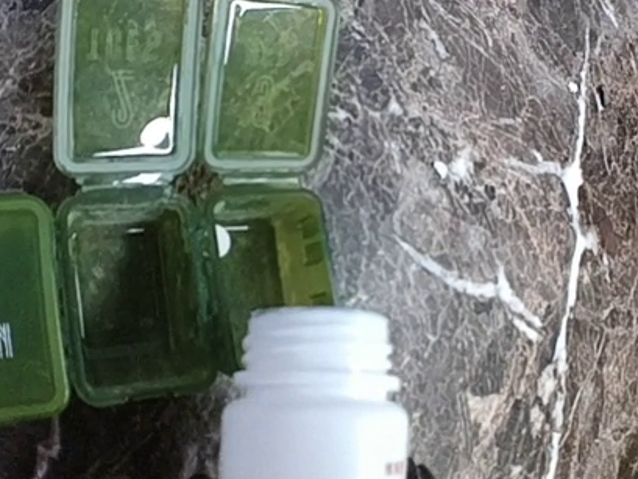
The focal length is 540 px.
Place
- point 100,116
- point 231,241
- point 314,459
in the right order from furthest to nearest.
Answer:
1. point 231,241
2. point 100,116
3. point 314,459

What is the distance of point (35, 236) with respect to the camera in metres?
0.086

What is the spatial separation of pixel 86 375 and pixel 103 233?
34mm

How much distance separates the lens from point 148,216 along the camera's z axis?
0.109 metres

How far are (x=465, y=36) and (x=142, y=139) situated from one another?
13.8cm

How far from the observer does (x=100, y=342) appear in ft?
0.350

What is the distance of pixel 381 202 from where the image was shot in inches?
6.08

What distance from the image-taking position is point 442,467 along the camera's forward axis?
0.493 ft

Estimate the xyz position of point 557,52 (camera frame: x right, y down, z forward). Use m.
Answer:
(0.111, -0.085, 0.220)

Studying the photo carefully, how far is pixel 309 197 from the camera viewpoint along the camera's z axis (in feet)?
0.390

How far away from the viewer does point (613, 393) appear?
20.1 centimetres

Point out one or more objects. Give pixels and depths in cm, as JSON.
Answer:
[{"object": "white bottle", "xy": [311, 456], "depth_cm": 7.4}, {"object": "pill organiser", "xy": [125, 286], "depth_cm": 11.4}]

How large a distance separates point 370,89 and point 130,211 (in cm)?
8.8

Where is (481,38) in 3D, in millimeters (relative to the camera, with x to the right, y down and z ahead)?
(64, -78, 193)

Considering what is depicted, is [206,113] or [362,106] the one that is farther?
[362,106]

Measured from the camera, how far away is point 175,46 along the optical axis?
0.322 feet

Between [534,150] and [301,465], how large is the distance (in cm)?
16.3

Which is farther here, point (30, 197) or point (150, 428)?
point (150, 428)
